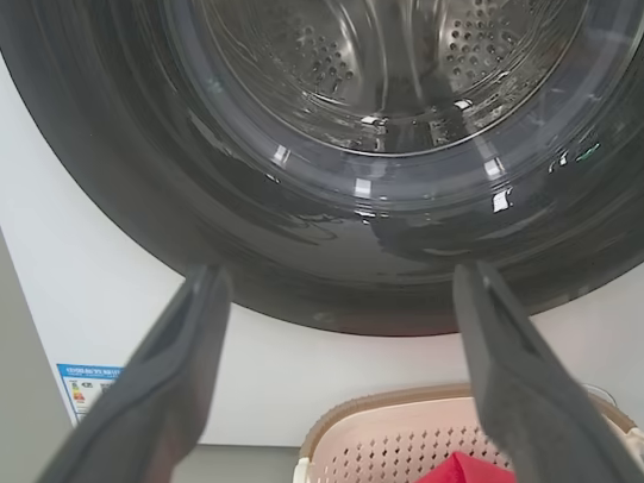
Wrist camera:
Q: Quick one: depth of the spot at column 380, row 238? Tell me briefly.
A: Looks like 452 mm.
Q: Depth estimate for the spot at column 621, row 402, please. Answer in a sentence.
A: Its depth is about 516 mm.
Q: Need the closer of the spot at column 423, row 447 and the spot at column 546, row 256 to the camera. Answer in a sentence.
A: Pretty sure it's the spot at column 546, row 256.
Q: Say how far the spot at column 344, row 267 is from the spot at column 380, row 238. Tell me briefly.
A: Best guess: 36 mm.
